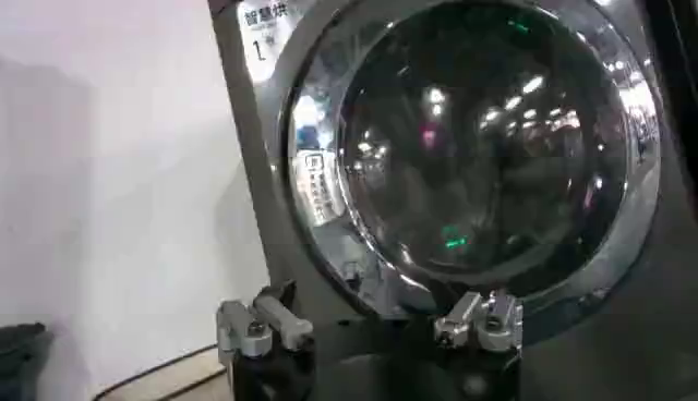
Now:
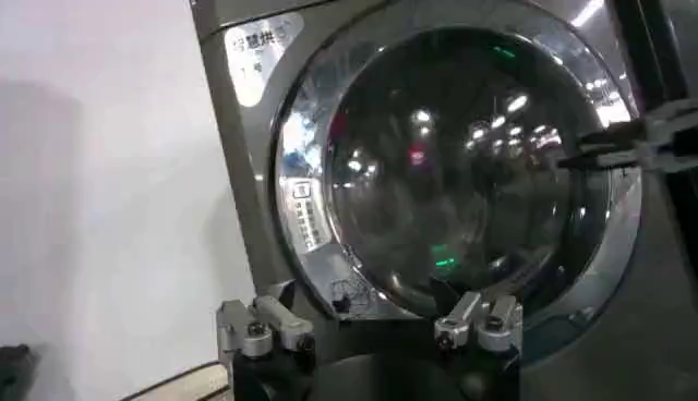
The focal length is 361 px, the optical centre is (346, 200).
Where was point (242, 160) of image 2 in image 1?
[255, 133]
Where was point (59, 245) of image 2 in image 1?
[70, 227]
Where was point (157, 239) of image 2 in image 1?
[166, 221]
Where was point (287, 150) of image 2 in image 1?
[300, 124]
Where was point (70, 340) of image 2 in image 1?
[82, 320]
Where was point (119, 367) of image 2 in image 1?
[130, 347]
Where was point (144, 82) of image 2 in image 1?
[151, 64]
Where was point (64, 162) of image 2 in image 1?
[74, 145]
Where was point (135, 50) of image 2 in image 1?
[142, 32]
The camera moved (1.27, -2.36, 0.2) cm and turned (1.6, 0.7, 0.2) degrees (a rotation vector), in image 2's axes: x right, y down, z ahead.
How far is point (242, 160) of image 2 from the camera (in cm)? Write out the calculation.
Same point in image 1: (255, 133)
Lens distortion: small
Corrected for the turn = (255, 133) rotated by (-1.6, -0.7, -0.2) degrees = (251, 144)
Shift in y = 144 - 160 = -16 px
Pixels from centre = 144 - 200 = -56 px
Depth = (focal length · move down - pixels from centre · move ahead) / shift = (361 · (-2.36) - (-56) · 0.2) / (-16) = (-851.96 - (-11.2)) / (-16) = -840.76 / (-16) = 52.5 cm
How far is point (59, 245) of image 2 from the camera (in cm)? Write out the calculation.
Same point in image 1: (70, 227)
Lens distortion: small
Corrected for the turn = (70, 227) rotated by (-1.6, -0.7, -0.2) degrees = (62, 238)
Shift in y = 238 - 245 = -7 px, too small to triangulate
Depth by eye ≈ 133.7 cm
